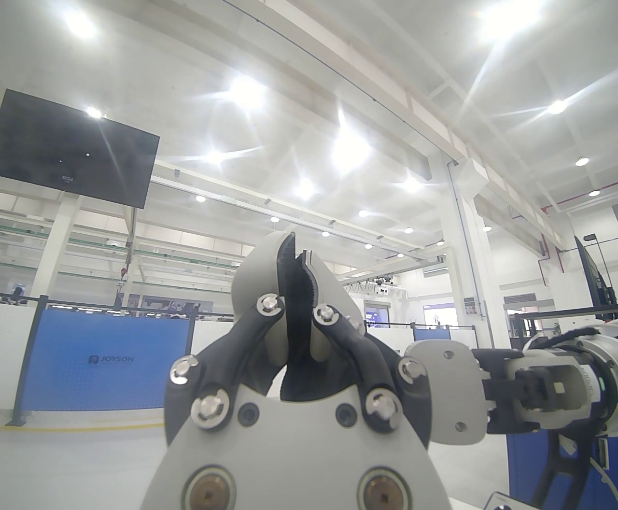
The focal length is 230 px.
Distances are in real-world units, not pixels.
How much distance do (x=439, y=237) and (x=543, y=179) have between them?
10.790ft

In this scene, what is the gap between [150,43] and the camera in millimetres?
3321

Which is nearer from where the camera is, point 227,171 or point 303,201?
point 227,171

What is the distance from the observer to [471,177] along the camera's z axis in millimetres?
5528

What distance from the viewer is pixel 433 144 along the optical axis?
512.8 cm

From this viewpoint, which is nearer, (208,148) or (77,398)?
(77,398)

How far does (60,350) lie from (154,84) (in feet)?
14.35

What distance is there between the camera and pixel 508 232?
24.755 feet

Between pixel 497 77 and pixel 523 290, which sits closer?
pixel 497 77

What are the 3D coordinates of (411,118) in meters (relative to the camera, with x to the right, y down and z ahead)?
(2.176, -2.649, 4.369)

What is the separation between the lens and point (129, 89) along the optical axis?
3.93 m

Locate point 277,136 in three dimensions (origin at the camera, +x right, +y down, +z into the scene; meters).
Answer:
(-0.458, -2.438, 4.728)

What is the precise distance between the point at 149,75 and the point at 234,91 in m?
1.46

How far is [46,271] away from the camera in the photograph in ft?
6.86

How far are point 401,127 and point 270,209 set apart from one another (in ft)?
10.97

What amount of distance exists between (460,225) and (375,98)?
13.321 ft

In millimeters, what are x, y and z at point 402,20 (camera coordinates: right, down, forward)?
(1553, -3541, 3211)

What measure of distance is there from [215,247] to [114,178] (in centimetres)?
512.2

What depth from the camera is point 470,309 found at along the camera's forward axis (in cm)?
601.5

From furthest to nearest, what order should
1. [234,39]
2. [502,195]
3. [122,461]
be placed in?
[502,195]
[234,39]
[122,461]

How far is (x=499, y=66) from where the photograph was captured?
375.1 cm

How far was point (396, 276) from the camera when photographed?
27.244 feet

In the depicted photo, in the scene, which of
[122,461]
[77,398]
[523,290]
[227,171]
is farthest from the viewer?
[523,290]
